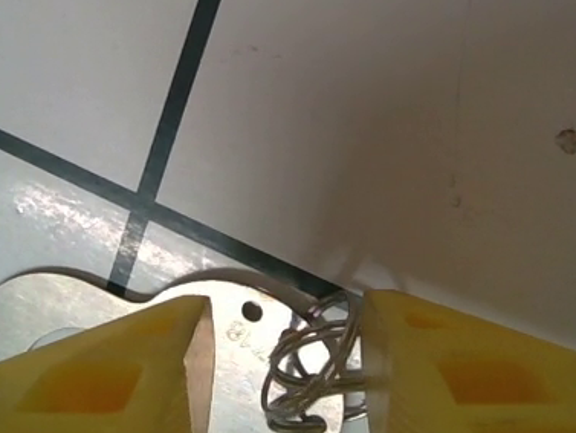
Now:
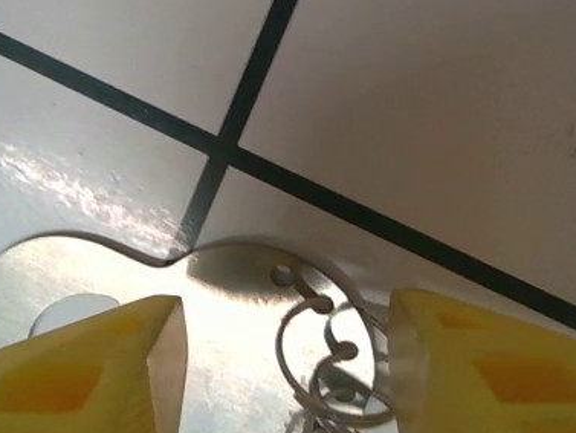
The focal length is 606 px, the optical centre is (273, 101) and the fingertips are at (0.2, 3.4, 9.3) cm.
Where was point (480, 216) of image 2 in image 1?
[381, 265]
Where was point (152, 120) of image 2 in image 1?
[78, 179]
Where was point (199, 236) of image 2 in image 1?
[127, 287]
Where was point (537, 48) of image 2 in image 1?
[415, 106]
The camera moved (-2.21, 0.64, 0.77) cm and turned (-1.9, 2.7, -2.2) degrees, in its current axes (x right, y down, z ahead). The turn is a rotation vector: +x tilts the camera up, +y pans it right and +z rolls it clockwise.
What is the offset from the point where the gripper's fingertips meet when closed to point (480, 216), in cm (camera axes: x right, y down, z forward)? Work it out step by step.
Same point in image 1: (381, 265)
Lens distortion: small
Corrected for the turn = (381, 265) rotated by (1.9, -2.7, 2.2) degrees = (345, 246)
Shift in x = 345 - 480 = -135 px
Pixels from centre = 345 - 273 = 72 px
Depth = (focal length × move right - pixels from centre × move ahead) / shift = (606 × (-2.21) - 72 × 0.77) / (-135) = (-1339.26 - 55.44) / (-135) = -1394.7 / (-135) = 10.3 cm
Right of the camera = (x - centre x) × depth / focal length = (480 - 273) × 10.3 / 606 = 3.5 cm
Down from the camera = (y - centre y) × depth / focal length = (216 - 101) × 10.3 / 606 = 2.0 cm
From the fingertips = (right, down, depth) - fingertips = (3.5, 2.0, 10.3) - (0.2, 3.4, 9.3) = (3.3, -1.4, 1.0) cm
Would the fingertips close on that exact spot? no
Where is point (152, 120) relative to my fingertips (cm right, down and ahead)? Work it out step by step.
Same point in image 1: (78, 179)
Lens distortion: small
Corrected for the turn = (78, 179) rotated by (1.9, -2.7, 2.2) degrees = (44, 152)
Shift in x = 44 - 152 = -108 px
Pixels from centre = 44 - 273 = -229 px
Depth = (focal length × move right - pixels from centre × move ahead) / shift = (606 × (-2.21) - (-229) × 0.77) / (-108) = (-1339.26 - (-176.33)) / (-108) = -1162.93 / (-108) = 10.8 cm
Right of the camera = (x - centre x) × depth / focal length = (152 - 273) × 10.8 / 606 = -2.2 cm
Down from the camera = (y - centre y) × depth / focal length = (120 - 101) × 10.8 / 606 = 0.3 cm
From the fingertips = (right, down, depth) - fingertips = (-2.2, 0.3, 10.8) - (0.2, 3.4, 9.3) = (-2.4, -3.1, 1.5) cm
Would the fingertips close on that exact spot? no
